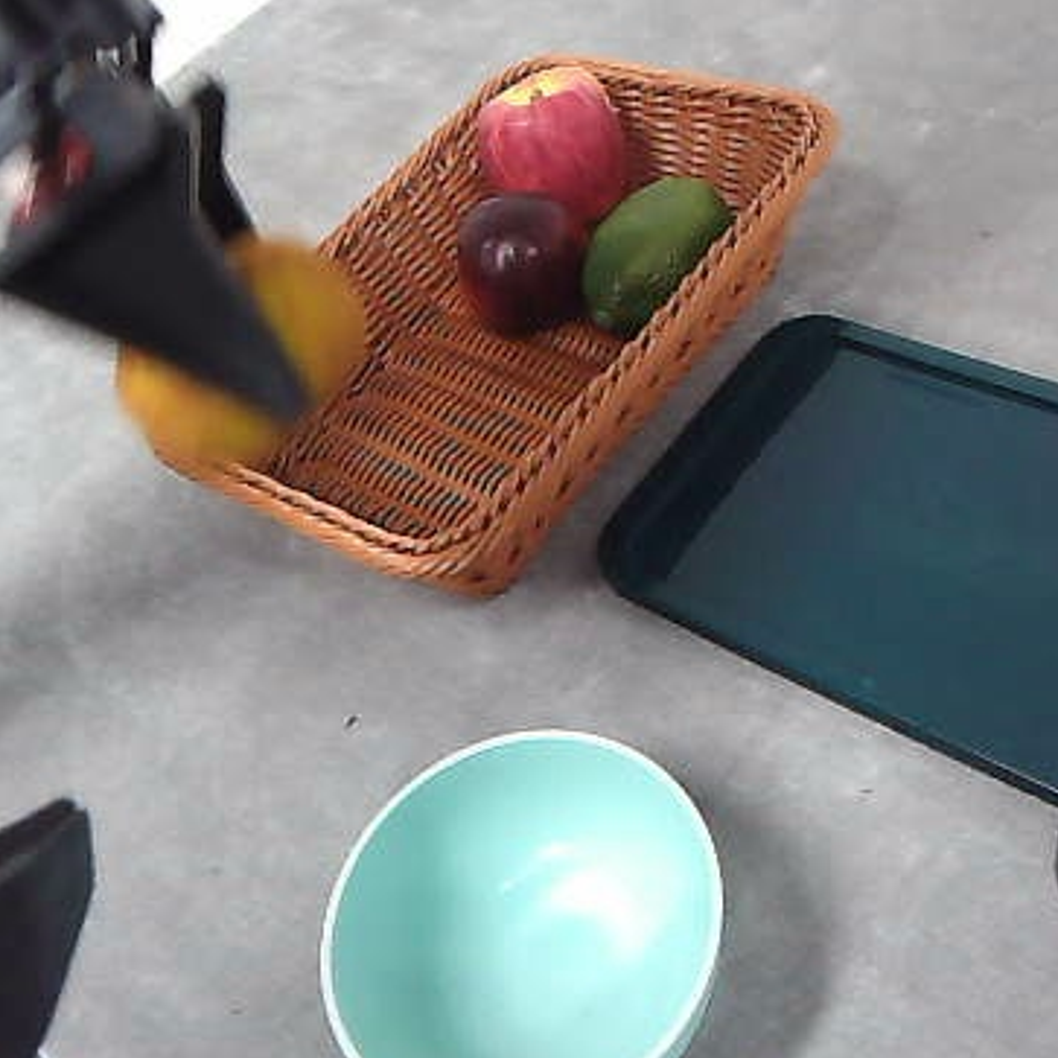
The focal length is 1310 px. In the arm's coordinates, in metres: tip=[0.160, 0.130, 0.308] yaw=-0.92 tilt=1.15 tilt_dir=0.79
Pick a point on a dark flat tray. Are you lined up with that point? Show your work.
Dark flat tray: pixel (1027, 581)
Where the gripper would land if lowered vertically: below the image
Offset right in the image ≈ 0.082 m
Offset up in the image ≈ 0.246 m
Image right, in the arm's axes = (cos(yaw), sin(yaw)) = (cos(-0.92), sin(-0.92)) = (0.606, -0.796)
Image up, in the arm's axes = (-sin(yaw), cos(yaw)) = (0.796, 0.606)
Move = offset right * image right + offset up * image up = 0.082 * (0.606, -0.796) + 0.246 * (0.796, 0.606) = (0.246, 0.084) m
Goal = tip + move = (0.160, 0.130) + (0.246, 0.084) = (0.406, 0.214) m
Distance to move = sqrt(0.246^2 + 0.084^2) = 0.260 m
Lined up (within 0.02 m)? 0.260 >= 0.02, so no
